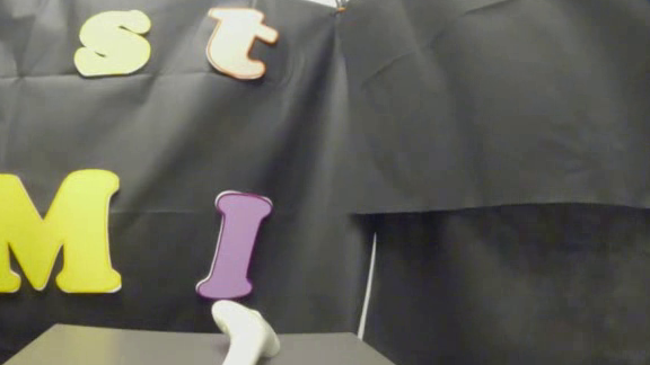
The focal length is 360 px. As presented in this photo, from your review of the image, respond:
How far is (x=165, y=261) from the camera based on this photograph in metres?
0.722

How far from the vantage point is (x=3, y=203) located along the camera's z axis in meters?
0.586

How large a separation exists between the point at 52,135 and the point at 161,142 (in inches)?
10.59

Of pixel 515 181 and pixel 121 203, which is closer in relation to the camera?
pixel 515 181

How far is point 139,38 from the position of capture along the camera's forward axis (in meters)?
0.775

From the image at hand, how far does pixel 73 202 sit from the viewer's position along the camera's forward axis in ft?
2.165

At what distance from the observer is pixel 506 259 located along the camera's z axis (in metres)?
0.484

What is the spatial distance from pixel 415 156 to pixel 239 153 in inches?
15.57

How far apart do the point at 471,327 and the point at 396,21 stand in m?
0.674

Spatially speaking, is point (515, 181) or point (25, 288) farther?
point (25, 288)

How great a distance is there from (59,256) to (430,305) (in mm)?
786

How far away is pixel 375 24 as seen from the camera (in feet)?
2.553

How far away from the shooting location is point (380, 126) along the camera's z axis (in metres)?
0.752

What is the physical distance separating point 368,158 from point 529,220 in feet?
1.305

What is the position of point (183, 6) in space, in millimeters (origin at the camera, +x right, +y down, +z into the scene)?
(-329, -586, 840)

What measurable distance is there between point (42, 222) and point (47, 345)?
416mm

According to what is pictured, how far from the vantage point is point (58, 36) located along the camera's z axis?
700mm

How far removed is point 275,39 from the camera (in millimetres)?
884

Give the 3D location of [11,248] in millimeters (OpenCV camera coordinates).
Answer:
(-691, 136, 579)

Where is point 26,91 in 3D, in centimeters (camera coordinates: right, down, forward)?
(-68.9, -31.5, 65.1)

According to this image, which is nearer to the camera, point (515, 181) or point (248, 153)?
point (515, 181)
